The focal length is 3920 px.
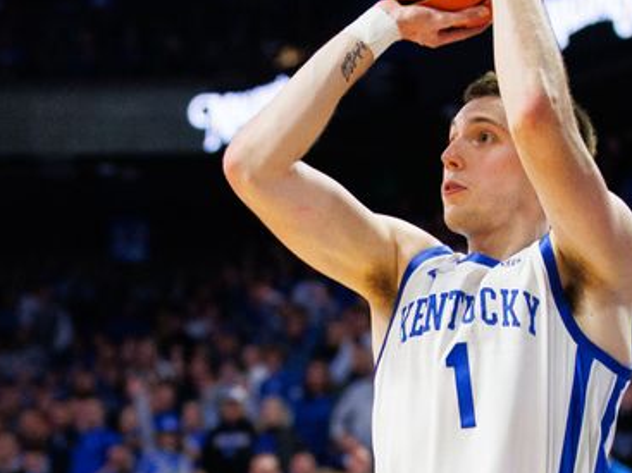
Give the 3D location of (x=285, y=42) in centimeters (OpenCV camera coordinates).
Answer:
(-33, -208, 4185)

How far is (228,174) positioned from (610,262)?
0.95 metres

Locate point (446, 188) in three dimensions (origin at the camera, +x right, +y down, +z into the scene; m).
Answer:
(0.27, -0.10, 8.18)

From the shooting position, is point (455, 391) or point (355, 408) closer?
point (455, 391)

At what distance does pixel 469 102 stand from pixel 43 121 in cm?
3430

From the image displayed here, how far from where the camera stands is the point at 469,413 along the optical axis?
7500 millimetres

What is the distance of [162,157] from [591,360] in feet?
115

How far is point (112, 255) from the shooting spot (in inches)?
2002

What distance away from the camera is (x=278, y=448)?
28.9 meters

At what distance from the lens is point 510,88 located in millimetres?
7306

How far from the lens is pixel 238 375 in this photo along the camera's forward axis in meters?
33.7

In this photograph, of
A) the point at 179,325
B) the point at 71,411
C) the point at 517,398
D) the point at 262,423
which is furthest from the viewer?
the point at 179,325

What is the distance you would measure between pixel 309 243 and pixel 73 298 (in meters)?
38.3

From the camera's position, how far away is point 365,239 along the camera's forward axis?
7.99m

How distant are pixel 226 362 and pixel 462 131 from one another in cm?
2702

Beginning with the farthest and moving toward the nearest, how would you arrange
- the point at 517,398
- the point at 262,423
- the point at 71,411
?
the point at 71,411
the point at 262,423
the point at 517,398

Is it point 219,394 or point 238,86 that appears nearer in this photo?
point 219,394

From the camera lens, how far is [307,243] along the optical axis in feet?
26.1

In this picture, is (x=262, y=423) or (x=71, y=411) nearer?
(x=262, y=423)

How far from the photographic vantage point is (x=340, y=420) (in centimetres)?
2941

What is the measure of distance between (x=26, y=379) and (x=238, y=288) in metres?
2.99

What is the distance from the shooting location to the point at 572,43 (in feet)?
115

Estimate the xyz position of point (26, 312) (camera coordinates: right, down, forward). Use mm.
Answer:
(-3283, 860, 44540)
